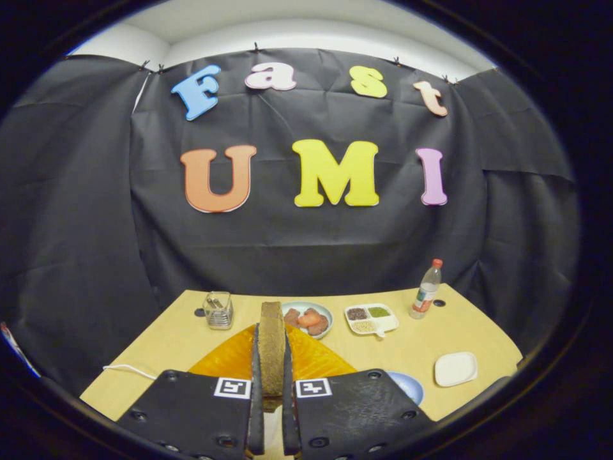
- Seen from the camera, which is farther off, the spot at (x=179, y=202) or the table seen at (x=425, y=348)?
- The spot at (x=179, y=202)
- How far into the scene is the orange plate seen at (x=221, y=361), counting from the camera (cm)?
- Approximately 7.8 centimetres
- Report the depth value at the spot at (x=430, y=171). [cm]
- Approximately 81.3 centimetres
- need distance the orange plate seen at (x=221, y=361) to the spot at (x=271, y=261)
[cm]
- Approximately 74.9 centimetres
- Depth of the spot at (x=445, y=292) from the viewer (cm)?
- Approximately 71.2 centimetres
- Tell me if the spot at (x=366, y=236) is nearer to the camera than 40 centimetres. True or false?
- False
